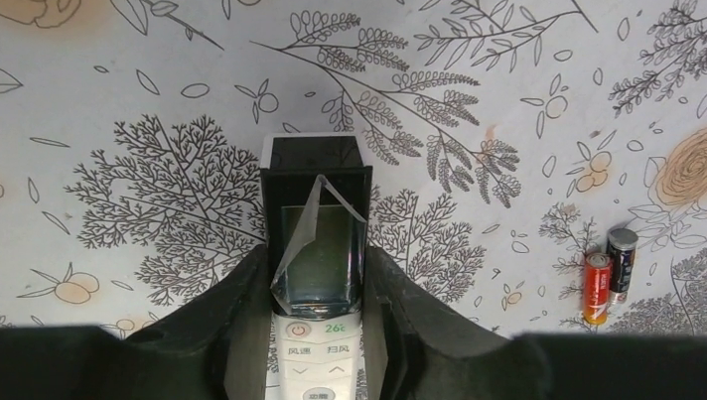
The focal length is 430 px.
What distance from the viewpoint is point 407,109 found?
0.14 metres

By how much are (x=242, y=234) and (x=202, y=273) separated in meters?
0.02

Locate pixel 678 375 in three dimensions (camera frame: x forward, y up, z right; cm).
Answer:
(3.3, -1.3, 2.5)

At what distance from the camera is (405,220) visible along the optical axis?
0.16 metres

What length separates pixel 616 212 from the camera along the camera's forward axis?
188mm

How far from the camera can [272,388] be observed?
0.19 m

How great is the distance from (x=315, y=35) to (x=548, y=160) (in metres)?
0.10

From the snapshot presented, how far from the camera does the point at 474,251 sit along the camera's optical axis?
0.583ft

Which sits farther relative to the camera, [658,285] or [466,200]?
[658,285]

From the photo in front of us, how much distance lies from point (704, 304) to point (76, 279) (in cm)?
31.6

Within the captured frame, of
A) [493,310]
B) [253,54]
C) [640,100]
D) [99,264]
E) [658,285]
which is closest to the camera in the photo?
[253,54]

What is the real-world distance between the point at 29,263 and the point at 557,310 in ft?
0.74

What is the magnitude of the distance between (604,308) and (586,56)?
0.417ft

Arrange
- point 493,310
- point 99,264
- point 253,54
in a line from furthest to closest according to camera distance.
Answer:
1. point 493,310
2. point 99,264
3. point 253,54

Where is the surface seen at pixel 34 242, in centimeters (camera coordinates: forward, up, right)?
(12.5, -1.3, -9.8)

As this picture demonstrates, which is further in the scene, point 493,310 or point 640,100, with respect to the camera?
point 493,310

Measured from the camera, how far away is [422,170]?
14.9 centimetres

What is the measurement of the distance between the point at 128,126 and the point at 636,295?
24.8 centimetres

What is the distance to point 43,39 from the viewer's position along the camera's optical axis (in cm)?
9.8

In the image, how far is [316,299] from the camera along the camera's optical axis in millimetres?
131

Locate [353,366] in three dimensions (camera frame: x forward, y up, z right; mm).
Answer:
(151, -59, 0)

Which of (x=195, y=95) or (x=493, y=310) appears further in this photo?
(x=493, y=310)

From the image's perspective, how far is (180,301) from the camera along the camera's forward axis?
0.15m
